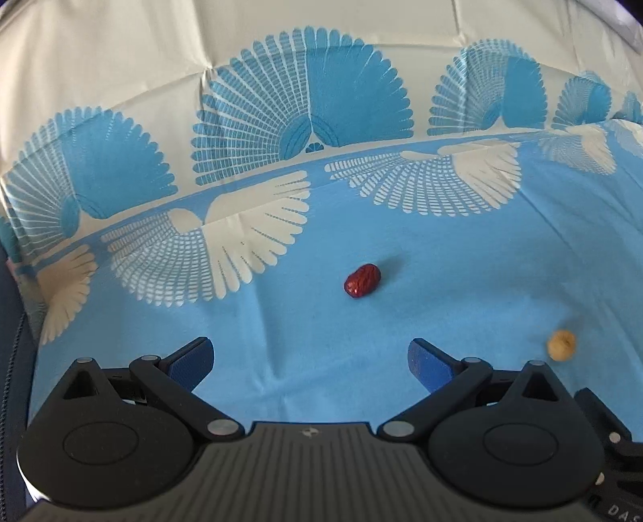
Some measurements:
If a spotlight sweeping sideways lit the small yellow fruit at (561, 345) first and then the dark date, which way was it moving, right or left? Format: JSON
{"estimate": "left"}
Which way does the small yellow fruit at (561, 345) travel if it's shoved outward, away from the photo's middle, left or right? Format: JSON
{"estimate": "right"}
